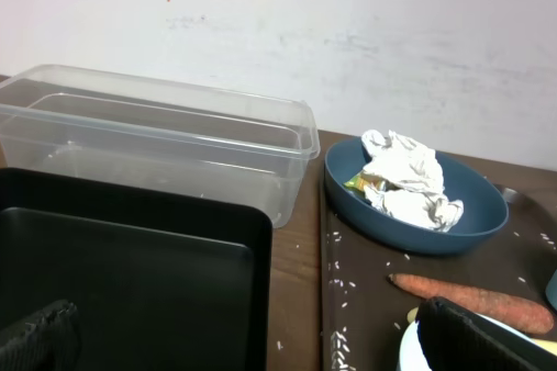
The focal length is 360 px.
- What's the approach-axis offset to the bowl located at (468, 187) from the fingertips, in centimetres?
= 31.8
- Is the bowl located at (468, 187) left or right of the gripper, and by how much, in centimetres? Use signs: + is right.
= 26.7
- fingertips—the carrot stick located at (524, 315) distance, in centimetres?
= 30.5
- Lateral shift needed to align the end effector with the brown tray located at (514, 256), in centimetres? Use signs: + is right.
= 29.3
- From the tips of the fingers, how far forward along the approach axis is the brown tray located at (514, 256), in centimetres?
= 24.8
